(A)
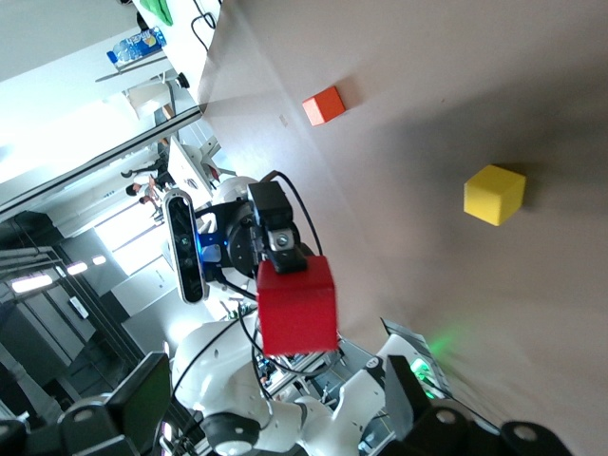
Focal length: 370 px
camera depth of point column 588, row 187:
37.5 centimeters
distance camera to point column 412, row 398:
11.6 centimeters
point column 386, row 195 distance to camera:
69.2 centimeters
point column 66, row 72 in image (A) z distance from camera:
229.6 centimeters
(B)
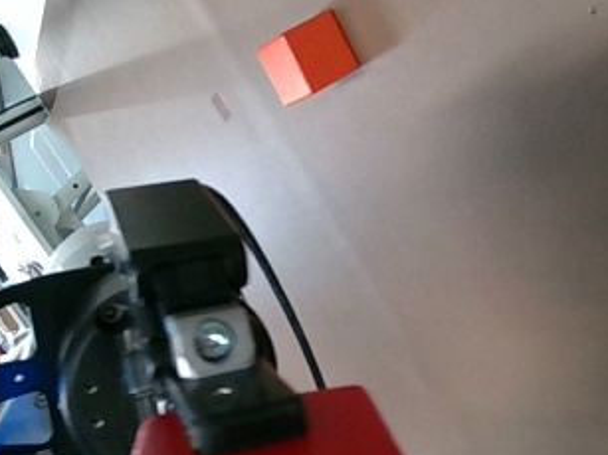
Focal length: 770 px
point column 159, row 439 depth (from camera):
15.8 centimeters
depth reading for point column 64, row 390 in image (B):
29.9 centimeters
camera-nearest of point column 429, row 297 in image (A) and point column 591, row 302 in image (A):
point column 591, row 302 in image (A)
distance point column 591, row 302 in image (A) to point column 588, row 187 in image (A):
16.6 centimeters
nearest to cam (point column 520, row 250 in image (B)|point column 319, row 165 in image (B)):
point column 520, row 250 in image (B)
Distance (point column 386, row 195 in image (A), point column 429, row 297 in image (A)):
24.8 centimeters
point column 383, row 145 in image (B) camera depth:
61.3 centimeters
